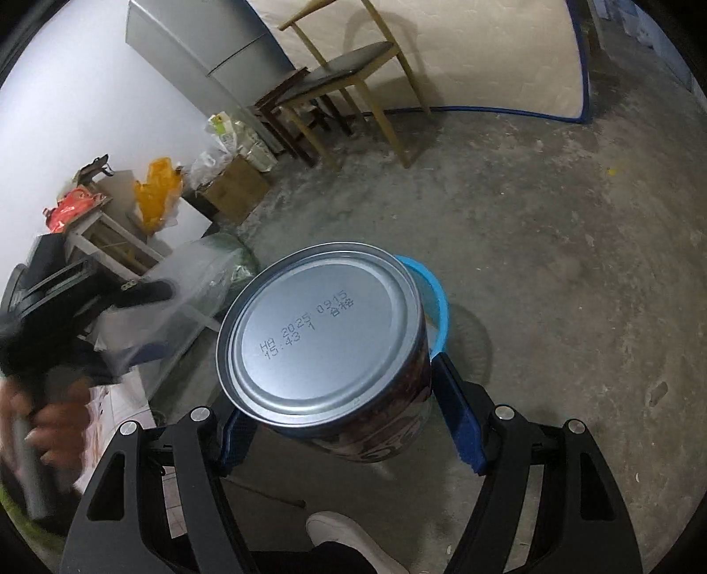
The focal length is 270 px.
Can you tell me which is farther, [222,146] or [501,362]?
[222,146]

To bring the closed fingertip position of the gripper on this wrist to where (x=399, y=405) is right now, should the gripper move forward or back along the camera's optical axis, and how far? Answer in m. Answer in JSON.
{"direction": "back", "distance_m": 0.058}

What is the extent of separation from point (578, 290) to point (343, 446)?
1.919 feet

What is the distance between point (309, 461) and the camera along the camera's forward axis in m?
0.553

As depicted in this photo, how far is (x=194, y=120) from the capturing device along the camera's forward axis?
1.492 meters

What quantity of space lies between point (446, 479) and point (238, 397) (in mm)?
505

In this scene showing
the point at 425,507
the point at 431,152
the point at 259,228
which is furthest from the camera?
the point at 259,228

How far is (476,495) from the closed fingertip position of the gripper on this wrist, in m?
0.459

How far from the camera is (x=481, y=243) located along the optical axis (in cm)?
59.1

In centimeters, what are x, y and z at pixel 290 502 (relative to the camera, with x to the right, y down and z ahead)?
(-14.8, 52.2, 51.3)

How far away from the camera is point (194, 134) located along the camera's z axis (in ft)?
5.056

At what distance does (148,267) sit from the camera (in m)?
1.271

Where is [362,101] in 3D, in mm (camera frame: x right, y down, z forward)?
(59, -968, 1134)

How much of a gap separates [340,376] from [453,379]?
0.155 feet

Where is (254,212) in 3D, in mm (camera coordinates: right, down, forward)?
(-510, -423, 1334)

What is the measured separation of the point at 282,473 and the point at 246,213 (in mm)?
1243

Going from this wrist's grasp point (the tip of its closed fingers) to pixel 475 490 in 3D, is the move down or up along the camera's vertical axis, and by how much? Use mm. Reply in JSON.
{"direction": "down", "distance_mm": 324}

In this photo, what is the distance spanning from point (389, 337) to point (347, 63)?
91.3 cm

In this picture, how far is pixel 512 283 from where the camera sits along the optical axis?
0.509 metres

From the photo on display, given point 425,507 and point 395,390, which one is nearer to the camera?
point 395,390

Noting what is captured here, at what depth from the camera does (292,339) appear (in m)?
0.075

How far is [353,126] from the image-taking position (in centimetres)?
126.7

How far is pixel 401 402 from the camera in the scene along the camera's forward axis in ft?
0.231

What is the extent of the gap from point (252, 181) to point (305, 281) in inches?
55.97

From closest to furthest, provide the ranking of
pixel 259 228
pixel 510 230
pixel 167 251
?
pixel 510 230
pixel 259 228
pixel 167 251

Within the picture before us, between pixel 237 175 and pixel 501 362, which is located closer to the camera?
pixel 501 362

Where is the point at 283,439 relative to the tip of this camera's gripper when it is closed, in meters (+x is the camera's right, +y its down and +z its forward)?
(-0.175, 0.347, 0.486)
